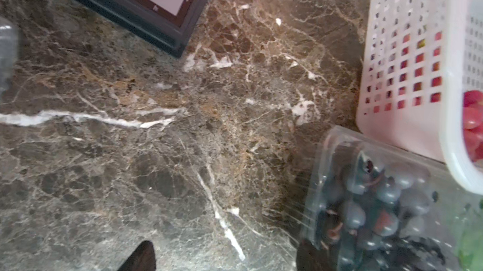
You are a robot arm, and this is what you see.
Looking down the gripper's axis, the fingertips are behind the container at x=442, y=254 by 5.5 cm.
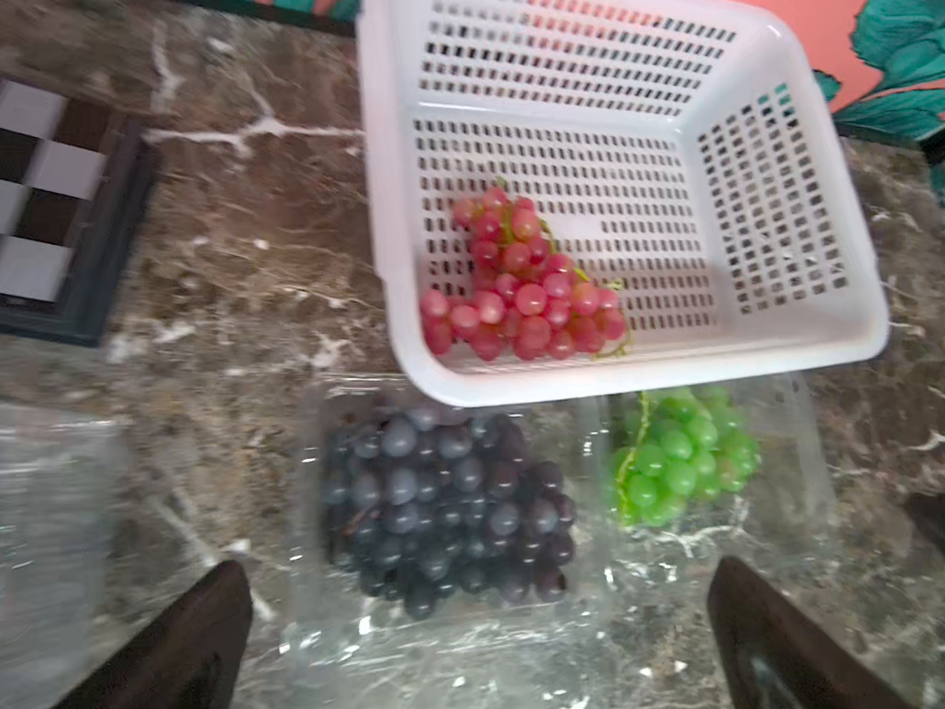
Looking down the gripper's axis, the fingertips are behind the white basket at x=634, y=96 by 39.1 cm.
